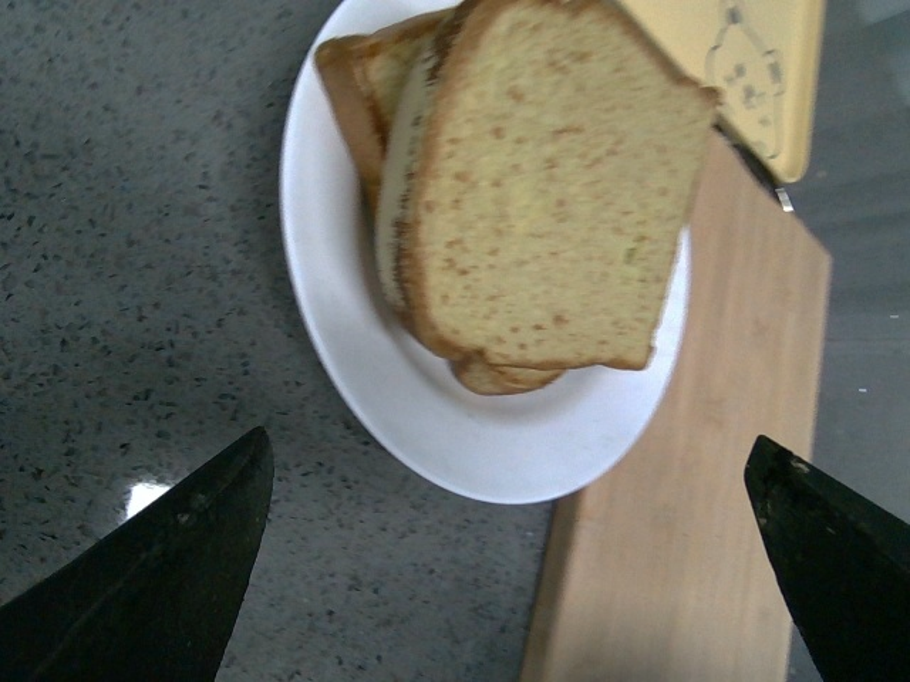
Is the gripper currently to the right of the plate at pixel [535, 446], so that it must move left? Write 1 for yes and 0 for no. 0
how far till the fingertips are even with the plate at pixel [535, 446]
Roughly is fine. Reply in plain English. The forward distance from the fingertips along the approach axis to the plate at pixel [535, 446] is 9 cm.
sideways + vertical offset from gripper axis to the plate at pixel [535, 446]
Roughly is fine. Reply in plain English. Aligning the claw with the plate at pixel [535, 446] in the gripper's frame takes 2 cm to the right and 7 cm down.
